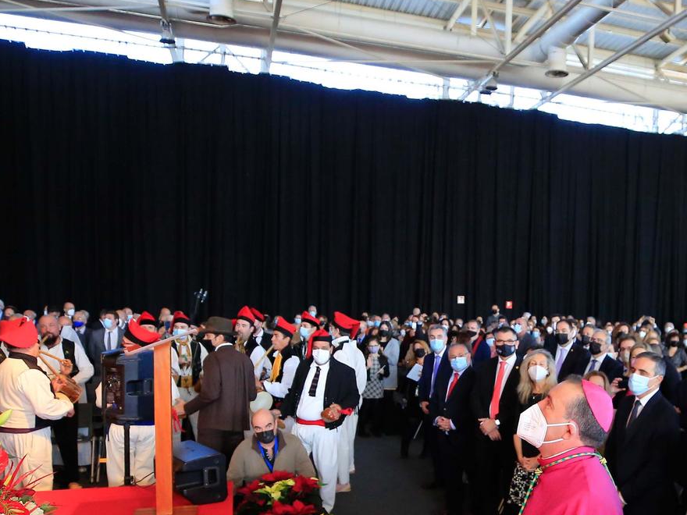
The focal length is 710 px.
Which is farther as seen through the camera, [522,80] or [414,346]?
[522,80]

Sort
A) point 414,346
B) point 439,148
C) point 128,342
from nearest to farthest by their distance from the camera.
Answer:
point 128,342
point 414,346
point 439,148

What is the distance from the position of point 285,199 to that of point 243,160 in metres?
1.09

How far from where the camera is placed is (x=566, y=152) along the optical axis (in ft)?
54.6

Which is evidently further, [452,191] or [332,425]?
[452,191]

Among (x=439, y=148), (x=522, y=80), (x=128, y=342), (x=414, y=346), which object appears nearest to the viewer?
(x=128, y=342)

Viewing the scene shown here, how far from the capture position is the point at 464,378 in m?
6.49

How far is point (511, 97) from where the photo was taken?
1689cm

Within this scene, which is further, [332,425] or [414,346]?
[414,346]

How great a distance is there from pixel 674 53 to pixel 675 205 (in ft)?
14.0

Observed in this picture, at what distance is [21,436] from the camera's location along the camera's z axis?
17.0 feet

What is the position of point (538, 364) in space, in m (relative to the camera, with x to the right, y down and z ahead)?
(1.41, 0.77, 4.95)

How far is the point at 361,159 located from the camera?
624 inches

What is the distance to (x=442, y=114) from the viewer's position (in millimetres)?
16112

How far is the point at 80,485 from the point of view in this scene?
6.53 metres

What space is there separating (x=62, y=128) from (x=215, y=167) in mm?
2742

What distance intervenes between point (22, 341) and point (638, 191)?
15125 millimetres

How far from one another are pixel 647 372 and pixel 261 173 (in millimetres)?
12319

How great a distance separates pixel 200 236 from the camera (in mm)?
15153

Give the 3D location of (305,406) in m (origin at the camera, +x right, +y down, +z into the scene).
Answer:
(-0.29, 1.26, 6.05)

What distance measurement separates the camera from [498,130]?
1627 centimetres

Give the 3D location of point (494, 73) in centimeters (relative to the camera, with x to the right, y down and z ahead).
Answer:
(270, -318, 1263)

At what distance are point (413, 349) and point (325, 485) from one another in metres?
4.54
